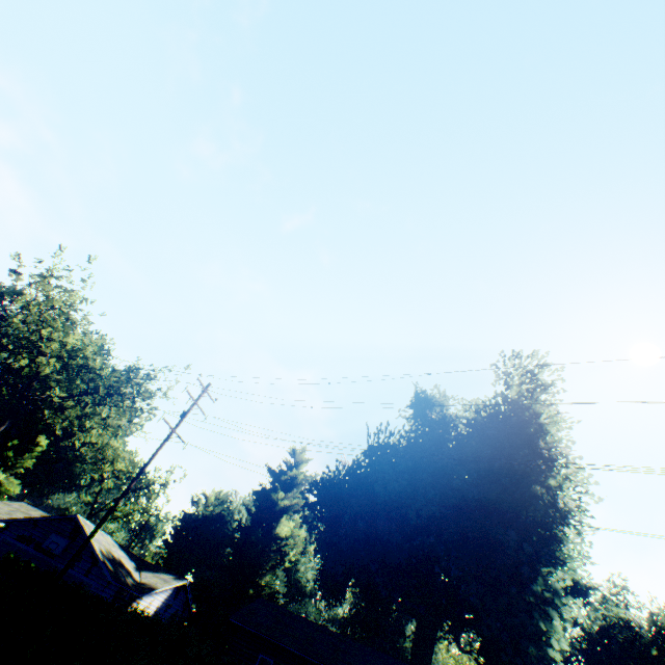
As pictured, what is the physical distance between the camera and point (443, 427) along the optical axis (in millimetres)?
33219

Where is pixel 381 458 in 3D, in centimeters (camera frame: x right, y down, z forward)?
(381, 975, 2569)

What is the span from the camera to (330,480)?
3444 centimetres

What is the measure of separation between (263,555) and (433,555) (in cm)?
1978

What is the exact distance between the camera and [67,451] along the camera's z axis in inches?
2490

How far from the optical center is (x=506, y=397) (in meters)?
29.0

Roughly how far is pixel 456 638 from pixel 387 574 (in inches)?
230

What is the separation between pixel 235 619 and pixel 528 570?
19535 mm

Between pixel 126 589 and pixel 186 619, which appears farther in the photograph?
pixel 186 619

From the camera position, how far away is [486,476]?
26.5 metres

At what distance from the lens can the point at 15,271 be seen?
38.8 metres

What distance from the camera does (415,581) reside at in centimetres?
2730

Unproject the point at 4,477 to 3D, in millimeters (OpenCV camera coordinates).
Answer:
(-50714, 22424, 51438)

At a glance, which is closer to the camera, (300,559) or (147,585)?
(147,585)

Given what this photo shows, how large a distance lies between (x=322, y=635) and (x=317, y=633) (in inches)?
16.4

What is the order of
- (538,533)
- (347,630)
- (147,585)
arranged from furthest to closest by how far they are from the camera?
(347,630), (538,533), (147,585)

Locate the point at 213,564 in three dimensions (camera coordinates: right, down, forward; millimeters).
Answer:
(-18360, 35839, 51312)

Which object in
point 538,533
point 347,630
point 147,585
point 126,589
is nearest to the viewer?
point 126,589

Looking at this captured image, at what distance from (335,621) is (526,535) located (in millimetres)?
74592

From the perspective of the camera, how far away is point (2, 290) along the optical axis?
6397 cm

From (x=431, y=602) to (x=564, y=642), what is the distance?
857cm

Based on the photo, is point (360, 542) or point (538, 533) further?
point (538, 533)

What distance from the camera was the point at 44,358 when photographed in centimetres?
3353
